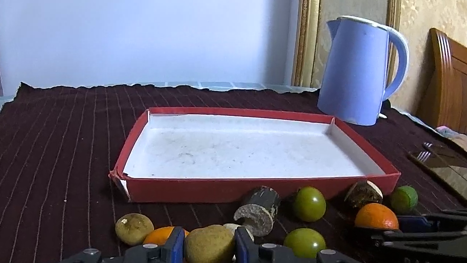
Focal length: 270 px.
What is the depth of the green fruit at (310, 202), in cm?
24.6
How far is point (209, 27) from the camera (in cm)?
83.8
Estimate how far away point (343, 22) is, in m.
0.454
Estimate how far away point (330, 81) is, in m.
0.524
